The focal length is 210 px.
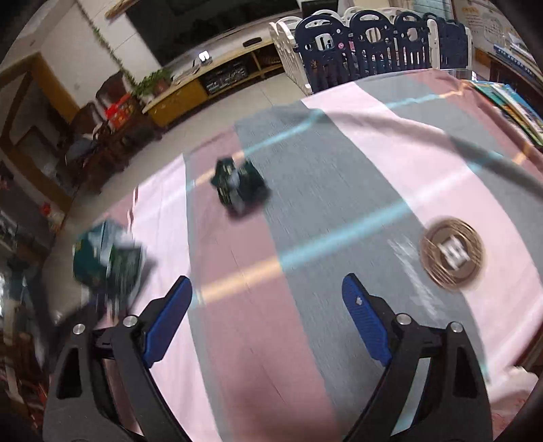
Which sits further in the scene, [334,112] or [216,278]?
[334,112]

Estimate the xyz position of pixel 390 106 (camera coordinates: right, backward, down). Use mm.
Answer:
(211, -279, -198)

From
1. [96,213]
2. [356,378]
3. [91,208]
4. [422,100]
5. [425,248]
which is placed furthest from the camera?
[91,208]

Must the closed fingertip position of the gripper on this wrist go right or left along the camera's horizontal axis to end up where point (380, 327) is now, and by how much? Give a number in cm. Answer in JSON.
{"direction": "right", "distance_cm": 4.4}

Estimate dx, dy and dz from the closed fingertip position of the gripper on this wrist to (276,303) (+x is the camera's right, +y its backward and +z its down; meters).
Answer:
(0.006, -0.062, 0.044)

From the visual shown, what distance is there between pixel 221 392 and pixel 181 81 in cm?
223.0

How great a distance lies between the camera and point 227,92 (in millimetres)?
1868

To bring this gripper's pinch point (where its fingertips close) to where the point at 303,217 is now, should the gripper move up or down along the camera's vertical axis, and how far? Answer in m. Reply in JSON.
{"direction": "up", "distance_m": 0.040}

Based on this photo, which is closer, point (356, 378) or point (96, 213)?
point (356, 378)

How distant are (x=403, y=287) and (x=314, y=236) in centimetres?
10.6

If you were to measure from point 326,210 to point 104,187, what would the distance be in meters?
2.85

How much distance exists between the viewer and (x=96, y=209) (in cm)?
180.0

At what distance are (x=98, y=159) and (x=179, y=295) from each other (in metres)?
2.65

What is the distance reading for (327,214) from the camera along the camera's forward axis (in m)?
0.22

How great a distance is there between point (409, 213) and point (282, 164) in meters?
0.18

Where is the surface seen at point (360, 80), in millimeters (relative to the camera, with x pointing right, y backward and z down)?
(202, -350, -306)

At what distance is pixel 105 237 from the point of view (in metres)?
0.27

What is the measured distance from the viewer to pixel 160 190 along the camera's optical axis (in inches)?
14.85

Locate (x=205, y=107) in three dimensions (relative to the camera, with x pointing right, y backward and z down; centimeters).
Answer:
(-64.3, -184.5, -114.6)

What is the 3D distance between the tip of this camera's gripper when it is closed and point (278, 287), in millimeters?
77

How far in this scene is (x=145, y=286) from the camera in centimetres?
26.1

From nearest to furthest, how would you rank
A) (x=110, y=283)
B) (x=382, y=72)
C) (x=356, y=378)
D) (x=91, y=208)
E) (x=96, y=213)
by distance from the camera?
(x=356, y=378) → (x=110, y=283) → (x=382, y=72) → (x=96, y=213) → (x=91, y=208)

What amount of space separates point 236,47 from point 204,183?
2268 mm

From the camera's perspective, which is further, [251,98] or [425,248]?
[251,98]

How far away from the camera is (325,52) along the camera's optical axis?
937 millimetres

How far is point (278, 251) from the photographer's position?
22.1 centimetres

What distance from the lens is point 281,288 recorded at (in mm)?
198
